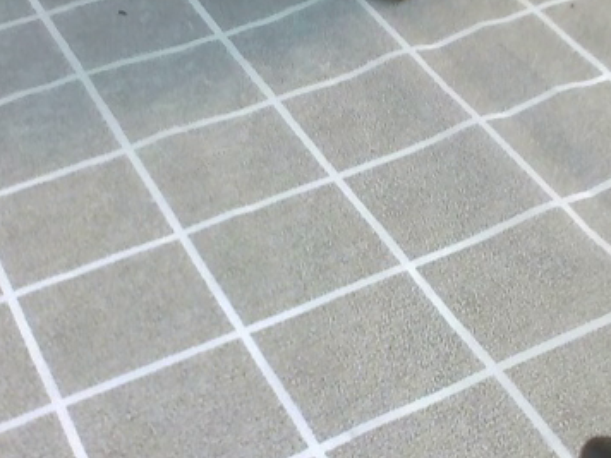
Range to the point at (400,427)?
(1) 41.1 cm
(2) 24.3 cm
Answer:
2
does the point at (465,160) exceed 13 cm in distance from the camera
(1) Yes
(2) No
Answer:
1
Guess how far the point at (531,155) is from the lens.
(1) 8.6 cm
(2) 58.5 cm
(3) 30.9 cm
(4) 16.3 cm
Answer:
3
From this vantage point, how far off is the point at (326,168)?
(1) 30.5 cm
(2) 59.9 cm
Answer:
1
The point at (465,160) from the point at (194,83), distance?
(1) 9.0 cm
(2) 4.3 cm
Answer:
1
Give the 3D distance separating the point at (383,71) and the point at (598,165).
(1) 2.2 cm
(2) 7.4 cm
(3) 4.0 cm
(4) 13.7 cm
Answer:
2
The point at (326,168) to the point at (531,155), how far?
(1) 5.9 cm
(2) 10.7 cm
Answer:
1
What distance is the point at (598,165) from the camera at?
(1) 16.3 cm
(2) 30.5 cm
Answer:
2
